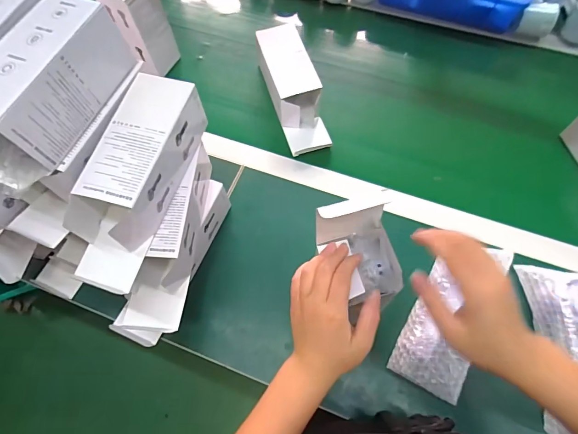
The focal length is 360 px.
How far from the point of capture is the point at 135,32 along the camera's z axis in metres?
0.625

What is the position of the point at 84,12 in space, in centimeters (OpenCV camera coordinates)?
(-20.3, -20.3, 36.2)

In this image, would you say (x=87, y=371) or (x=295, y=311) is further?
(x=87, y=371)

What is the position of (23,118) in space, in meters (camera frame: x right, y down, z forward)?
(-0.239, -0.089, 0.328)

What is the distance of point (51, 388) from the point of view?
4.211ft

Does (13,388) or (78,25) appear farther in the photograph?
(13,388)

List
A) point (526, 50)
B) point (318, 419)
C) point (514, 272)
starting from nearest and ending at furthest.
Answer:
point (318, 419), point (514, 272), point (526, 50)

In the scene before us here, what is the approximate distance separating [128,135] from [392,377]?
1.421 feet

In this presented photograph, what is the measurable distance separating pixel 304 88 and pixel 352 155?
13.7 cm

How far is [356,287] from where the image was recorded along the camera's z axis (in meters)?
0.361

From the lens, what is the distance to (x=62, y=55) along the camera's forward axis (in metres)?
0.343

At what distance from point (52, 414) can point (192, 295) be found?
1158 mm

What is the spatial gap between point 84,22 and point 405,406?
0.571 meters

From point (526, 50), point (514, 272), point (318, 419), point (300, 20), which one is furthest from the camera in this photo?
point (300, 20)

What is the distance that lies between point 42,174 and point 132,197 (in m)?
0.098

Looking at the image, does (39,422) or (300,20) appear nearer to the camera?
(300,20)

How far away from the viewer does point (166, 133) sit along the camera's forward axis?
387 mm

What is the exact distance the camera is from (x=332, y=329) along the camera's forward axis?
33.1cm

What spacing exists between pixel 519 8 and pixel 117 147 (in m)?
0.741

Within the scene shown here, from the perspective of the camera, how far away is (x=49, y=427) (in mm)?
1268

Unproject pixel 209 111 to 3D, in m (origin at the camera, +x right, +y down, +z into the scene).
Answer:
(-0.146, -0.196, 0.673)

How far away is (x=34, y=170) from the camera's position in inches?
14.03

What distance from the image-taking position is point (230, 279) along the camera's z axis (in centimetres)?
54.6
